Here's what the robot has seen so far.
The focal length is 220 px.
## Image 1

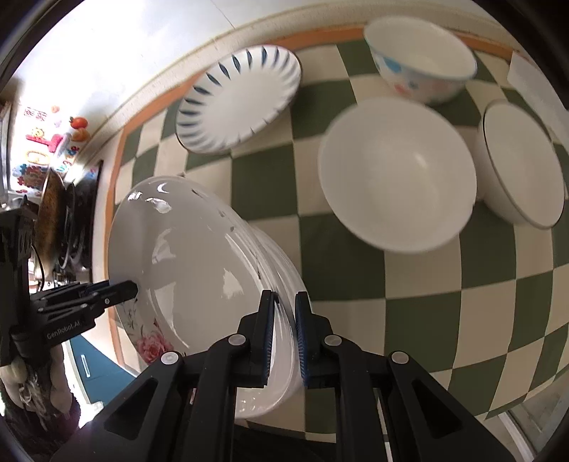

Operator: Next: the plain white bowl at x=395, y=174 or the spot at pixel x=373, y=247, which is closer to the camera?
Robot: The plain white bowl at x=395, y=174 is closest.
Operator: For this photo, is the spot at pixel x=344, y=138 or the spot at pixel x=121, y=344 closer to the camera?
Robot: I'd say the spot at pixel x=344, y=138.
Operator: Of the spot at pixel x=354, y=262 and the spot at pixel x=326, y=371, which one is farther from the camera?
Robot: The spot at pixel x=354, y=262 is further away.
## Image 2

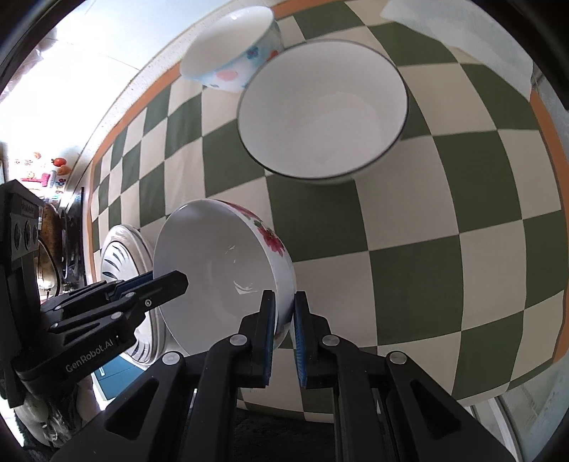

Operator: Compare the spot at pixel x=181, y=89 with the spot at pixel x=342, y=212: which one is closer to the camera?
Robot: The spot at pixel x=342, y=212, it seems.
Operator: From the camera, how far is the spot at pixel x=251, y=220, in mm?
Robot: Approximately 110 millimeters.
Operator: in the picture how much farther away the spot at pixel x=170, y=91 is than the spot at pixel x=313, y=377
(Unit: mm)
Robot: Looks like 202 millimeters.
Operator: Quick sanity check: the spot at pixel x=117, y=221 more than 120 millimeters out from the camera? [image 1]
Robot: yes
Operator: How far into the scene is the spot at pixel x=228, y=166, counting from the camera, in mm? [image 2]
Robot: I'd say 209 millimeters.
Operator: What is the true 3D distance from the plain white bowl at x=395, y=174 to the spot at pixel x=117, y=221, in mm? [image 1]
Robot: Straight line: 244 millimeters.
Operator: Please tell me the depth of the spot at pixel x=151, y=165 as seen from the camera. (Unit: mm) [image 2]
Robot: About 271 millimeters.
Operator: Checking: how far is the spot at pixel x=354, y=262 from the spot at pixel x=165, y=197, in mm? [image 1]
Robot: The distance is about 161 millimeters.
